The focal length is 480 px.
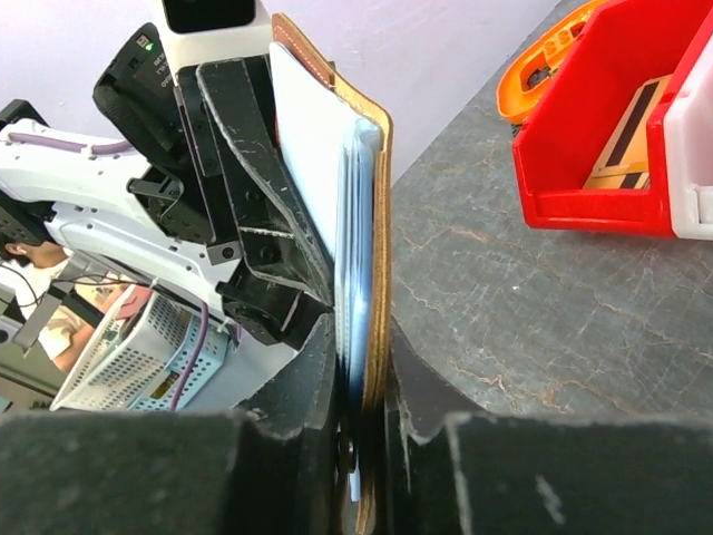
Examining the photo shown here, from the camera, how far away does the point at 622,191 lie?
294 mm

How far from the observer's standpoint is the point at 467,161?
22.98 inches

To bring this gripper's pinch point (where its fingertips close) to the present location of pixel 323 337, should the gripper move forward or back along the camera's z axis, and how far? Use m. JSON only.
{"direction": "back", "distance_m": 0.029}

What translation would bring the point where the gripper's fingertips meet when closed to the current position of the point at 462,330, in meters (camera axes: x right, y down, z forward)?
(0.091, 0.037, 0.264)

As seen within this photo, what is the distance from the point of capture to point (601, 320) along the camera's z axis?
31.0 cm

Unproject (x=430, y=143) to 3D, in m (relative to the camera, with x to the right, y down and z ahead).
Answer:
(0.109, -0.181, 0.703)

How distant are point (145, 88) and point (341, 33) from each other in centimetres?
48.2

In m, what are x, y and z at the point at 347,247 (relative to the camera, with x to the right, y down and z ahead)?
(-0.002, -0.004, 0.100)

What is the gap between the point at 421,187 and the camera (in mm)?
640

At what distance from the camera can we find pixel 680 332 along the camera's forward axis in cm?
26.5

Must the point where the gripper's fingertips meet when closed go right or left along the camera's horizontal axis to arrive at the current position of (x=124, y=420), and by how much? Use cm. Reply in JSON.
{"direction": "left", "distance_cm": 1.8}

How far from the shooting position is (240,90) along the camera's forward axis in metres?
0.215

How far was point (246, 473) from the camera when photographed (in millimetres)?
42

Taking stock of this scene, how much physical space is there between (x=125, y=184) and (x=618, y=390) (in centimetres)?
36.9

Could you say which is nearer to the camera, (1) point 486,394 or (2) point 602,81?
(1) point 486,394

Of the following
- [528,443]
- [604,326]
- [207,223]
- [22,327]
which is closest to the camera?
[528,443]

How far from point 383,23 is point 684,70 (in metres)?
0.509

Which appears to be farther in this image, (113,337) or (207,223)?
(113,337)

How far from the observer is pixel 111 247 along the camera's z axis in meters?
0.496

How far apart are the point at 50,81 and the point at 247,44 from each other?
0.592 m

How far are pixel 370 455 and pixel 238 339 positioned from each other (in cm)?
81.4

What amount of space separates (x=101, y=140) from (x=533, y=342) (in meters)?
0.384

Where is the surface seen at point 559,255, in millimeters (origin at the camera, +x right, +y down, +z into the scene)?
(159, -9, 371)

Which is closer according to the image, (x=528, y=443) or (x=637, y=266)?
(x=528, y=443)

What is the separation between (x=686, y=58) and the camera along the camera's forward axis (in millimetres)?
265

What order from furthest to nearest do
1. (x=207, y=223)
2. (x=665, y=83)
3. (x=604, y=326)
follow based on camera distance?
(x=665, y=83) > (x=207, y=223) > (x=604, y=326)

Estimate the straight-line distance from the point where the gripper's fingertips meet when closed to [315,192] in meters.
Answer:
0.057
